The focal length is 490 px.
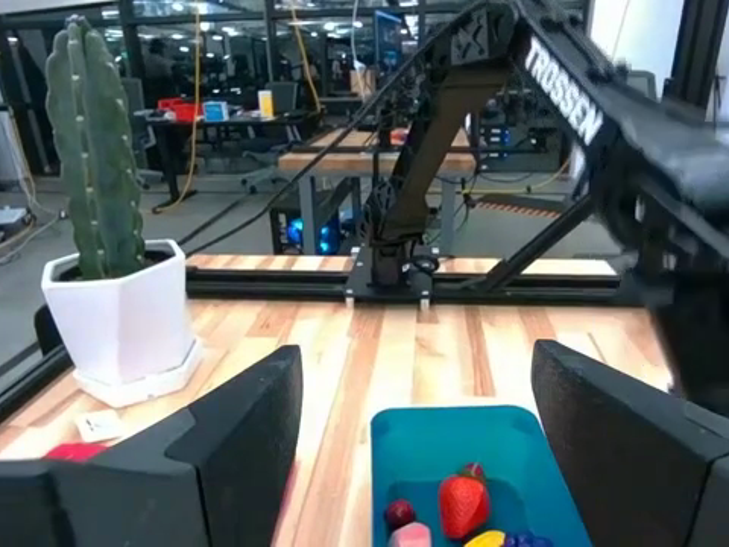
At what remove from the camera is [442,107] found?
0.50m

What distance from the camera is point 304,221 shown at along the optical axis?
2.15 m

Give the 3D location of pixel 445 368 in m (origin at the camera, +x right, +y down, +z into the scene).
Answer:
(0.093, 0.109, 0.564)

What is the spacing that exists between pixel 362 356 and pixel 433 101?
29.9 cm

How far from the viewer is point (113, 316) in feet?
1.54

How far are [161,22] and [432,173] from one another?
4.89 meters

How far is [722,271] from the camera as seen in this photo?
0.24m

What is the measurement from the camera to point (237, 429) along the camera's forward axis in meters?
0.07

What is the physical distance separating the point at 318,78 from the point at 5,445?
3815mm

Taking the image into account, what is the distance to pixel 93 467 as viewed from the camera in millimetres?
41

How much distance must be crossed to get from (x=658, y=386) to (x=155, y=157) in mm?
5070

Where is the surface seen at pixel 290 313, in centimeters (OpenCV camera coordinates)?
(-10.5, 5.8, 70.3)

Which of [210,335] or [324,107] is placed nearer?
[210,335]

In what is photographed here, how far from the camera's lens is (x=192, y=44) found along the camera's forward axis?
4.52 meters

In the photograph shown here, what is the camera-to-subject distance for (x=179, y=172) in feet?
15.32

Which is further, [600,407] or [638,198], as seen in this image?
[638,198]

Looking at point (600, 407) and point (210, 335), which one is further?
point (210, 335)
